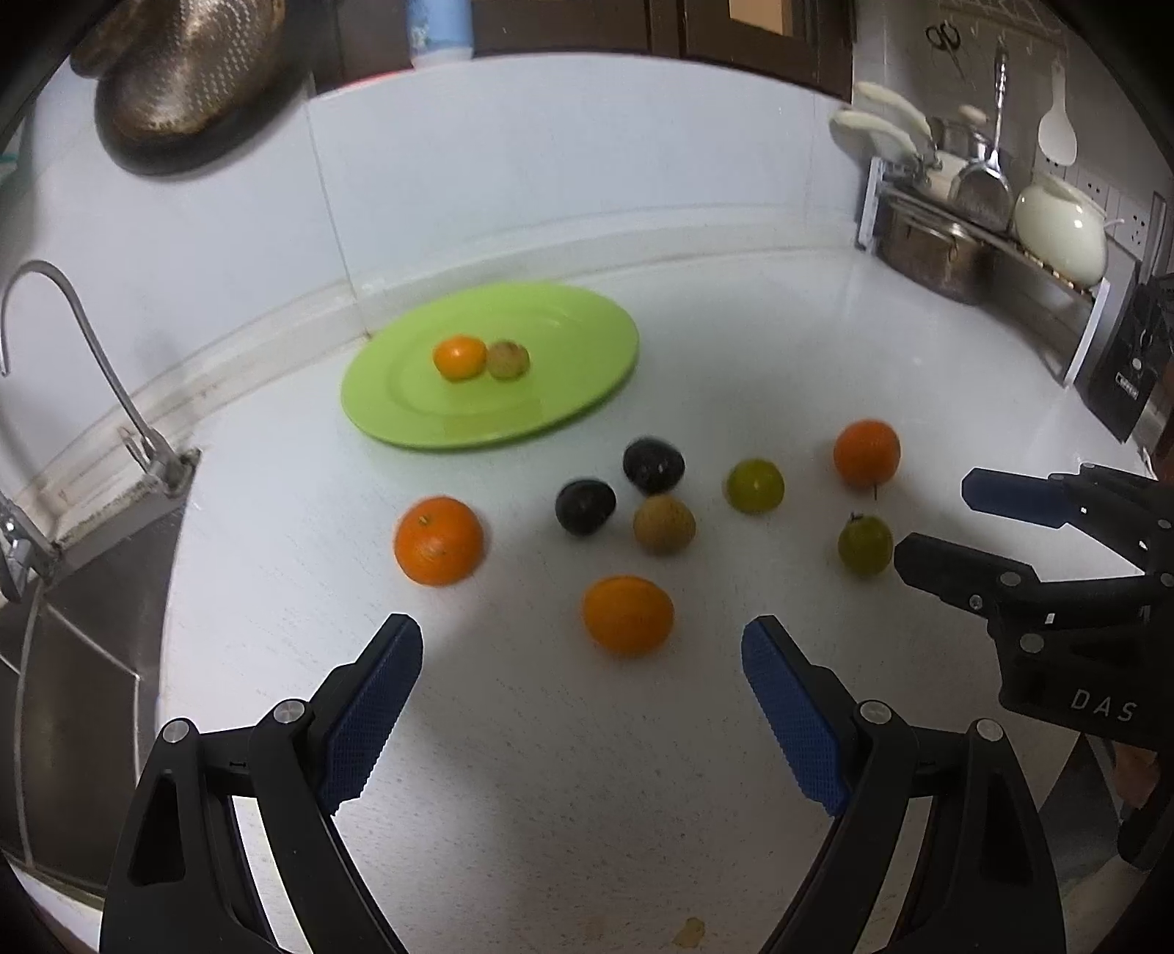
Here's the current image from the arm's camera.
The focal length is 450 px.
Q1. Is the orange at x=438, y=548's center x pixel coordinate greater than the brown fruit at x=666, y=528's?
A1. no

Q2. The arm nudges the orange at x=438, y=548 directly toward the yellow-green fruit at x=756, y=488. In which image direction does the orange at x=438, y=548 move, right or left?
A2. right

